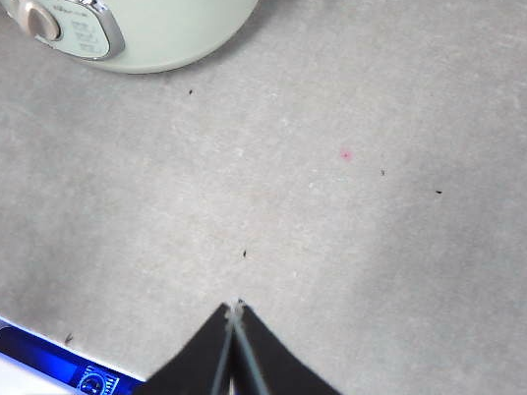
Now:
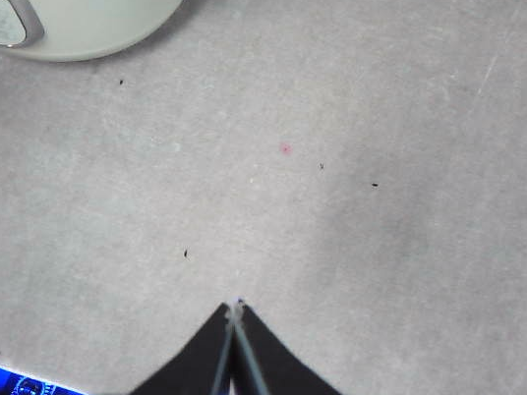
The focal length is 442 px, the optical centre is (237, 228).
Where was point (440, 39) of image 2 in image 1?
[510, 47]
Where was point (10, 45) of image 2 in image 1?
[95, 58]
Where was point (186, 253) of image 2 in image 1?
[245, 253]
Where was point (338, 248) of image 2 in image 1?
[398, 254]
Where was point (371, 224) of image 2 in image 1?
[433, 232]
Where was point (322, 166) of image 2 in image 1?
[383, 172]
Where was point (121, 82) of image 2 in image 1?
[190, 91]
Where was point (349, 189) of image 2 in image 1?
[411, 195]
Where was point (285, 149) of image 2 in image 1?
[346, 155]
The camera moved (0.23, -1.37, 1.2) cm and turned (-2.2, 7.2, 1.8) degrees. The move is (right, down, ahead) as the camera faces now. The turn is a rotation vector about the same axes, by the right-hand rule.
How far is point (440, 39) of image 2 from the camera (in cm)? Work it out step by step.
In image 1: (510, 47)
Lens distortion: small
With the camera's turn undone = (510, 47) rotated by (2.2, -7.2, -1.8) degrees = (436, 32)
Parallax in y = 32 - 39 = -7 px, too small to triangulate
Depth ≈ 45.2 cm
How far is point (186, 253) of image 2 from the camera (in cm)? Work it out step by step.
In image 1: (245, 253)
Lens distortion: small
With the camera's turn undone = (245, 253) rotated by (2.2, -7.2, -1.8) degrees = (190, 237)
Parallax in y = 237 - 253 = -16 px
Pixels from centre = 237 - 228 = 9 px
Depth = (focal length × move down - pixels from centre × move ahead) / parallax = (442 × (-1.37) - 9 × 1.2) / (-16) = (-605.54 - 10.8) / (-16) = -616.34 / (-16) = 38.5 cm
